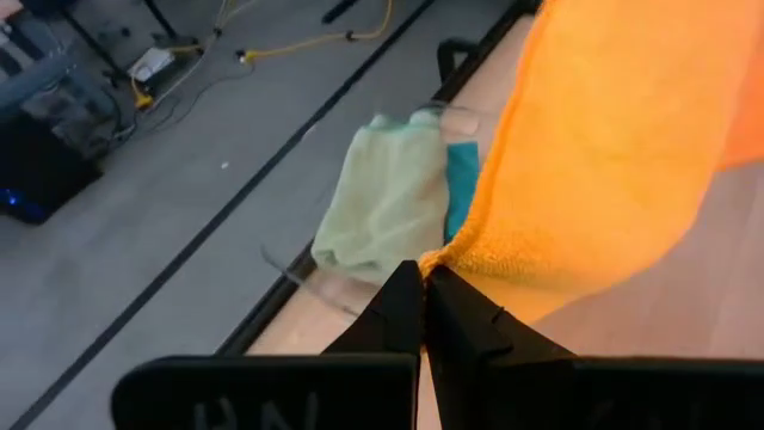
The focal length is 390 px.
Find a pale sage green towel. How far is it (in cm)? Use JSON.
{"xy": [380, 228], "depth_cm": 39.6}
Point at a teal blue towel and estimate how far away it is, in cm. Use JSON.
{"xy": [462, 167], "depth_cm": 44.1}
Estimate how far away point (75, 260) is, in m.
2.017
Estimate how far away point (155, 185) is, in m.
2.213
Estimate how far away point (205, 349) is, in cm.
147.8
